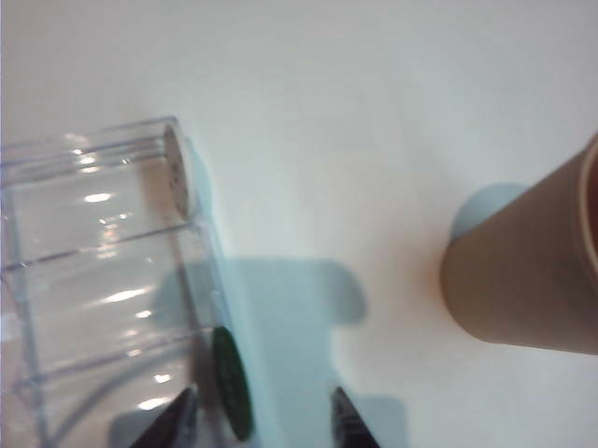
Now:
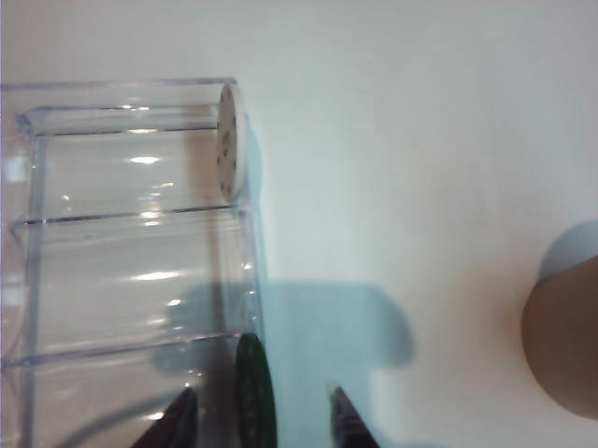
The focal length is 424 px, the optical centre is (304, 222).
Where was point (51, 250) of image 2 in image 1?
[35, 286]
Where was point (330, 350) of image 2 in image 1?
[290, 327]
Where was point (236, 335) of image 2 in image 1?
[210, 330]
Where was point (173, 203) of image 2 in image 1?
[136, 227]
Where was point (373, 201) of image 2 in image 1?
[308, 197]
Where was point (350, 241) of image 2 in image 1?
[294, 234]
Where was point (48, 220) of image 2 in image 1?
[27, 263]
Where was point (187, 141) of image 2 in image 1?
[139, 171]
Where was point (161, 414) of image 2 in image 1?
[154, 406]
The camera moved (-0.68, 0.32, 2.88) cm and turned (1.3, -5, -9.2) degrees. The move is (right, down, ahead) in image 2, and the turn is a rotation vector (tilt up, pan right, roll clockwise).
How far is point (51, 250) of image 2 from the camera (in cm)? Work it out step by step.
Same point in image 1: (35, 286)
Lens distortion: small
With the camera's turn undone = (35, 286) rotated by (-1.3, 5, 9.2) degrees = (77, 253)
Parallax in x = 77 - 51 = 26 px
Pixels from centre = 77 - 304 = -227 px
Depth = (focal length * move right - pixels from centre * move ahead) / parallax = (424 * (-0.68) - (-227) * 2.88) / 26 = (-288.32 - (-653.76)) / 26 = 365.44 / 26 = 14.1 cm
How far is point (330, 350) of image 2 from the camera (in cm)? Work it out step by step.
Same point in image 1: (290, 327)
Lens distortion: small
With the camera's turn undone = (290, 327) rotated by (-1.3, 5, 9.2) degrees = (309, 337)
Parallax in x = 309 - 330 = -21 px
Pixels from centre = 309 - 304 = 5 px
Depth = (focal length * move right - pixels from centre * move ahead) / parallax = (424 * (-0.68) - 5 * 2.88) / (-21) = (-288.32 - 14.4) / (-21) = -302.72 / (-21) = 14.4 cm
